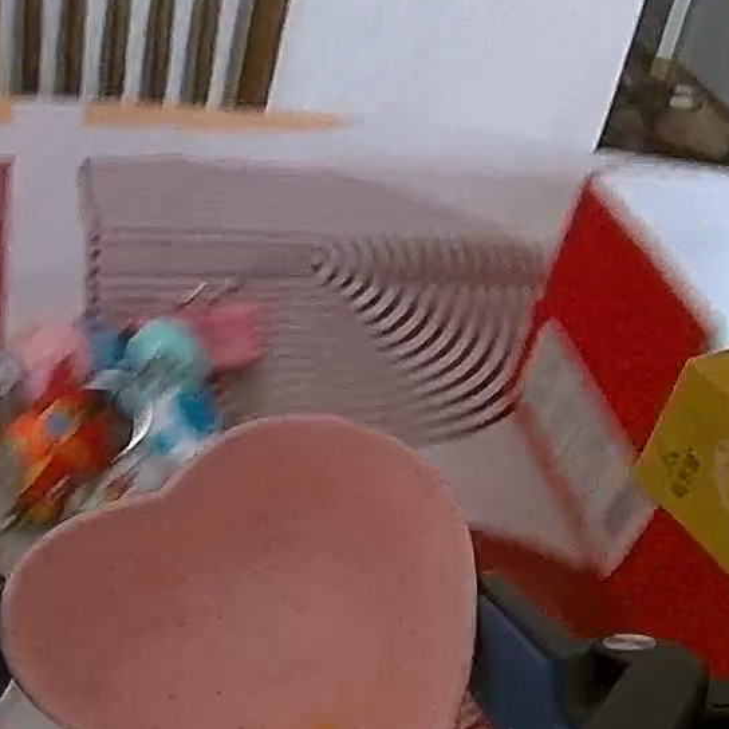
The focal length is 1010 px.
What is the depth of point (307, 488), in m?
0.153
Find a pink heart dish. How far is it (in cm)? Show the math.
Location: (248, 599)
Edge pixels: (0, 615), (475, 583)
Apparent span = sqrt((475 - 0)^2 + (615 - 583)^2) = 476 px
Actual span ≈ 6.5 cm
Depth = focal length * actual span / apparent span = 1010 * 6.5 / 476 = 13.8 cm
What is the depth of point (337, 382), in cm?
39.7
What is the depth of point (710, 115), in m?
2.551
